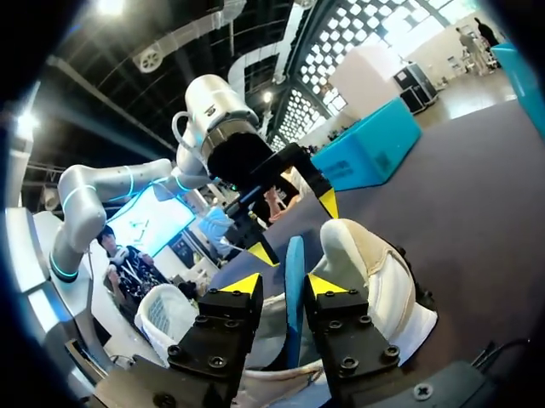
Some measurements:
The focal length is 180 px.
Prompt: How far from the camera would you say the point at <182, 263> is? Use feet. Reply in plain English.
Response: 14.0 ft from the camera.

Prompt: Next, the distance between the point at <243, 328> and the point at <182, 263>. Use feet. Reply in plain English.
Response: 17.3 ft or so.

Prompt: In this picture, how far from the camera is the point at <243, 328>? Use feet. Reply in plain English.
Response: Roughly 0.2 ft from the viewpoint.

Prompt: If I'm looking through this camera, how far away is the point at <167, 87>? Use feet. Reply in plain English.
Response: About 12.2 ft from the camera.

